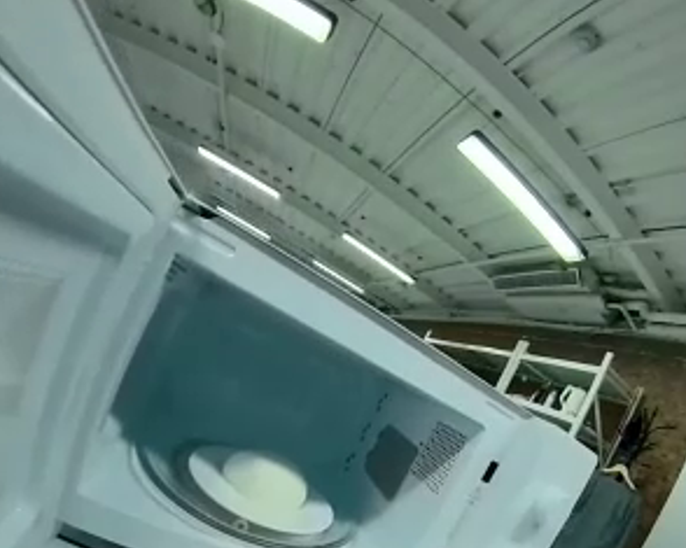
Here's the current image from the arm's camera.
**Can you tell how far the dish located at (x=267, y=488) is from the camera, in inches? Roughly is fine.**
Roughly 11 in.

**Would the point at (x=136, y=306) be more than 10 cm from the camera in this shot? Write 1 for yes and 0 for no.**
1

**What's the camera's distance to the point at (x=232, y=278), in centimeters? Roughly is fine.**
Roughly 23 cm.

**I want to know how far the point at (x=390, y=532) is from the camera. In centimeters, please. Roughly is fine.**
Roughly 29 cm.

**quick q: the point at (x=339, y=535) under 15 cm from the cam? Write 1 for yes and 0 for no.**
0

